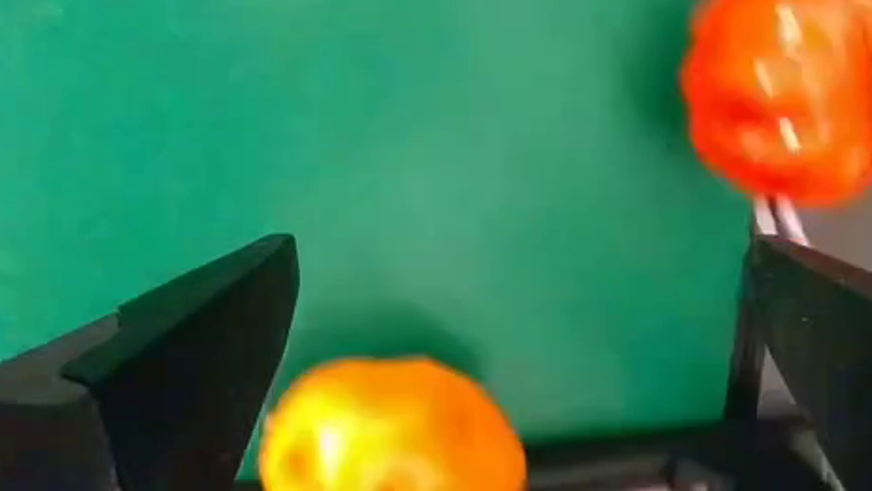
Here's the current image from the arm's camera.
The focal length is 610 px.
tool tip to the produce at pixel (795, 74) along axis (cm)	9.0
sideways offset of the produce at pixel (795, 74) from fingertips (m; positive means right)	0.089
